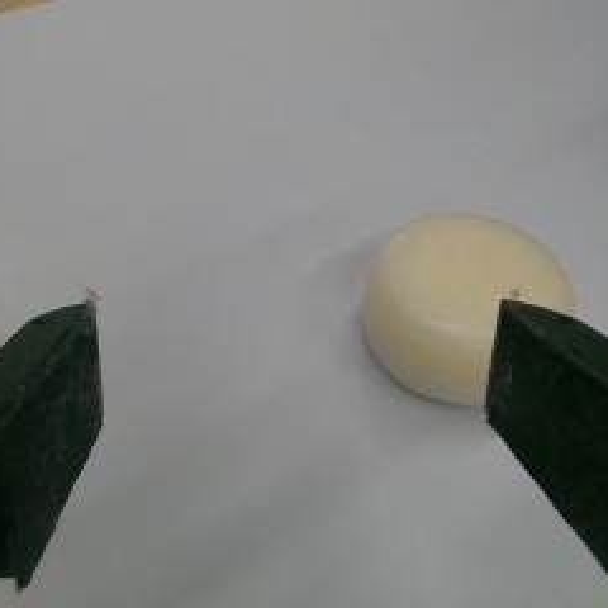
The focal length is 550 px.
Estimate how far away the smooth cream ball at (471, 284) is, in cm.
19.2
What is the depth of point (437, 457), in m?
0.176
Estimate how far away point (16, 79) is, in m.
0.309
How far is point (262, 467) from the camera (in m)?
0.173
